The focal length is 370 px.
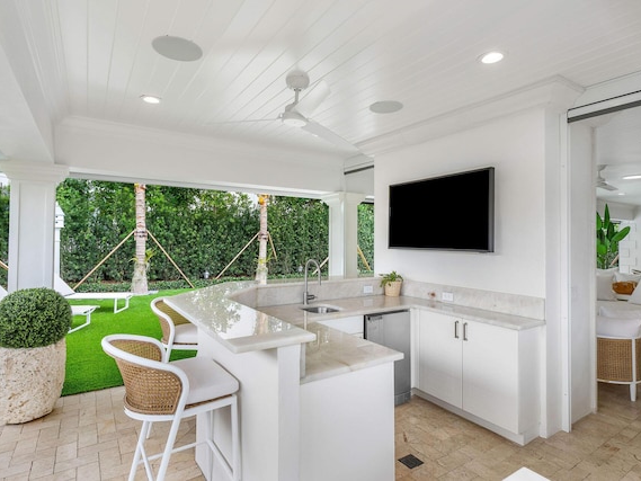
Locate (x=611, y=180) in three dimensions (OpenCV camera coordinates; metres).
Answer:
(5.01, -1.03, 6.31)

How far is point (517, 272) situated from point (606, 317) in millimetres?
1293

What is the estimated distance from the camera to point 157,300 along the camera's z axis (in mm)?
3094

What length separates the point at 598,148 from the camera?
14.4ft

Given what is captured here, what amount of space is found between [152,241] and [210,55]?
7.41m

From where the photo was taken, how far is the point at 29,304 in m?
2.81

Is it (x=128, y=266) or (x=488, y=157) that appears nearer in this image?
(x=488, y=157)

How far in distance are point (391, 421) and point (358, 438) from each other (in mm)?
193

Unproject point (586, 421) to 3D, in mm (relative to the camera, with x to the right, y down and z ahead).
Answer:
(2092, 1428, 2881)

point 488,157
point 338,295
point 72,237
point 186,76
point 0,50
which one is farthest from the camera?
point 72,237

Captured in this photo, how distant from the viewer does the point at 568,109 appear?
108 inches

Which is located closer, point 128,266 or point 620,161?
point 620,161

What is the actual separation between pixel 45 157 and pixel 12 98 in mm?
1639

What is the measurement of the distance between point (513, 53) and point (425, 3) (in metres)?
0.80

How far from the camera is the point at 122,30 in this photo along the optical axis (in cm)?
203

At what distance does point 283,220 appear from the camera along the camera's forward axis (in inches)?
388

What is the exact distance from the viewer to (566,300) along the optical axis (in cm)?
276

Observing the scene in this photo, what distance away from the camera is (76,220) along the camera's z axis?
322 inches

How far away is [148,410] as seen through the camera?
1570mm

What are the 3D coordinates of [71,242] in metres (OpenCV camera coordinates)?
(-5.50, 0.05, 8.11)

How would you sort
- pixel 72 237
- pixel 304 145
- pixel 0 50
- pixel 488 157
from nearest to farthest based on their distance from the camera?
pixel 0 50
pixel 488 157
pixel 304 145
pixel 72 237

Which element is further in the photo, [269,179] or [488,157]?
[269,179]

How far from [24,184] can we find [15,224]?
40 cm
